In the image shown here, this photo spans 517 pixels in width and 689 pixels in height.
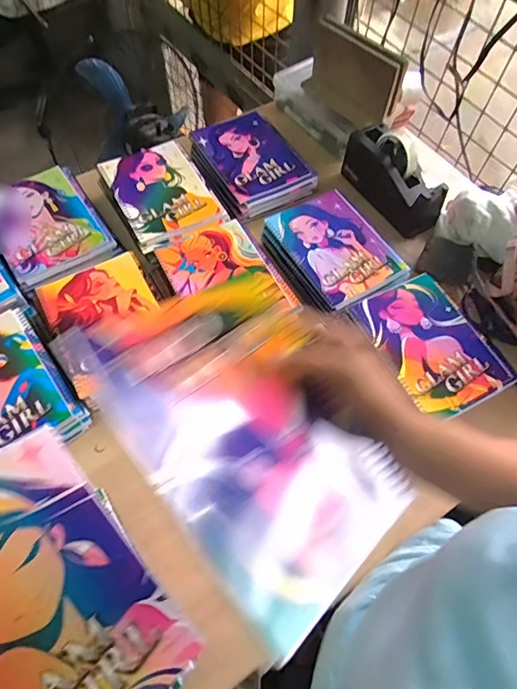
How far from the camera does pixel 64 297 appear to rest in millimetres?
655

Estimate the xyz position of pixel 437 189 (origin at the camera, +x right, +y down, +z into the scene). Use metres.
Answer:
(0.313, -0.270, 0.762)

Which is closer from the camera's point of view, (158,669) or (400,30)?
(158,669)

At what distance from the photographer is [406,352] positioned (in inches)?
24.80

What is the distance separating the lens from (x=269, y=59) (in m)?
1.242

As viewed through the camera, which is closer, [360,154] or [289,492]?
[289,492]

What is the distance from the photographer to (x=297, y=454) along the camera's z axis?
0.268 m

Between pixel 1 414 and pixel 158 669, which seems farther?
pixel 1 414

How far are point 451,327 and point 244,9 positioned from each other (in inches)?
43.64

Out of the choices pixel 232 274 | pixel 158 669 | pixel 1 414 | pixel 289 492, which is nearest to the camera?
pixel 289 492

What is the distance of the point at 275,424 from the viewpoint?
274 mm

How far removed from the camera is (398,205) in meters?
0.804

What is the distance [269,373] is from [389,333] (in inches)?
15.74

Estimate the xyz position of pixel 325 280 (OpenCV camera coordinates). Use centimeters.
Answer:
(10.5, -10.1, 69.1)

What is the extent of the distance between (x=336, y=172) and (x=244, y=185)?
233mm

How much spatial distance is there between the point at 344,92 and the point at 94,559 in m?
0.902

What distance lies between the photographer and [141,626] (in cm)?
29.4

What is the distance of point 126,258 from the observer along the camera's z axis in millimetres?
692

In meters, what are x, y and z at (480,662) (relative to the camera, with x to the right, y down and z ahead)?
(0.104, 0.148, 0.204)

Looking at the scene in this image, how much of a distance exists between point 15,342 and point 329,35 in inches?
31.44

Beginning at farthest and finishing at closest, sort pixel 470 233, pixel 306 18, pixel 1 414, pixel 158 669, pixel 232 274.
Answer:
pixel 306 18 > pixel 470 233 > pixel 232 274 > pixel 1 414 > pixel 158 669

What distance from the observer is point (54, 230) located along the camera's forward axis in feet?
2.341

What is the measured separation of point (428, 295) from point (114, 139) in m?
0.886
